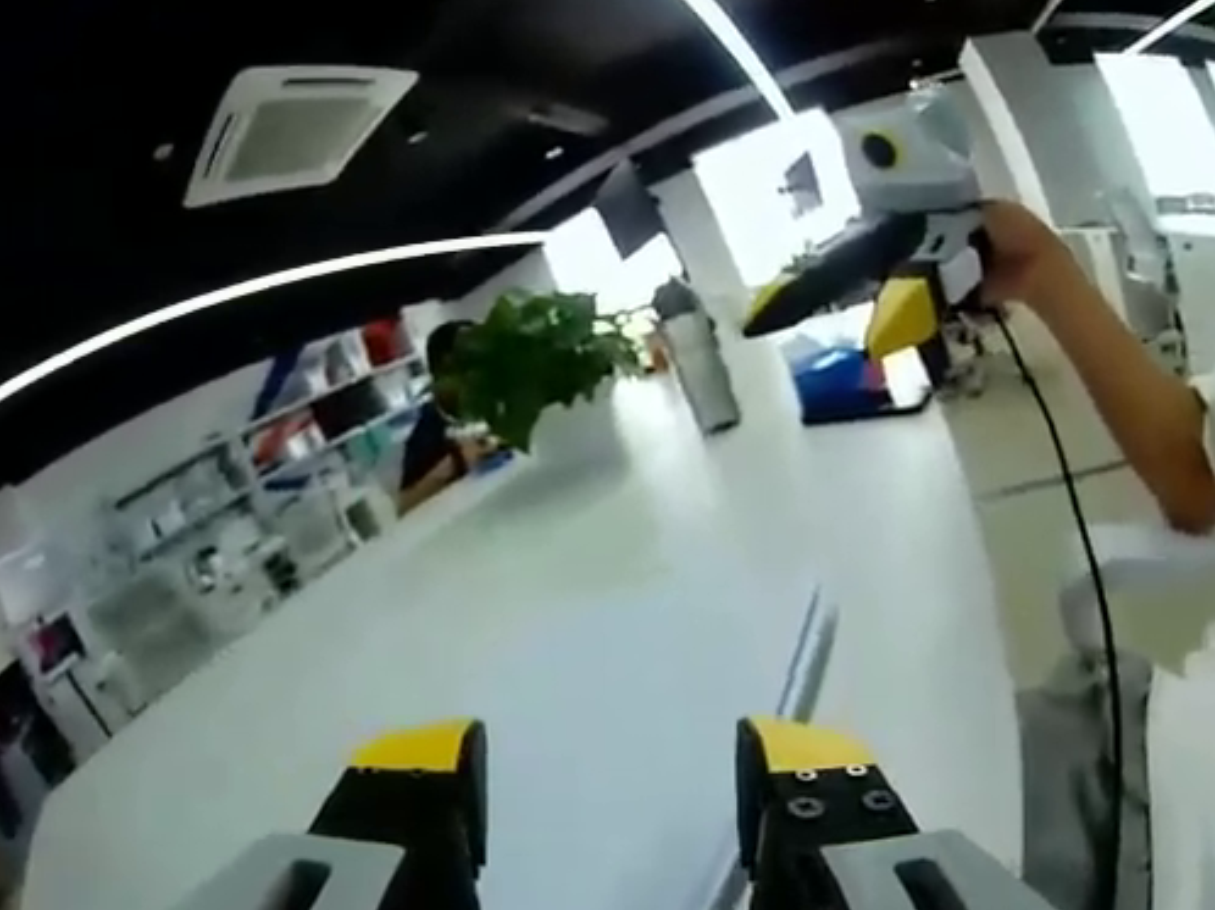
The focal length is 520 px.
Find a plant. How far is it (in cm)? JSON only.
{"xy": [540, 350], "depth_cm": 74.8}
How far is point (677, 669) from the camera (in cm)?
29.6
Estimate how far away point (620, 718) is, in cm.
27.5
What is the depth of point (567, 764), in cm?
25.5
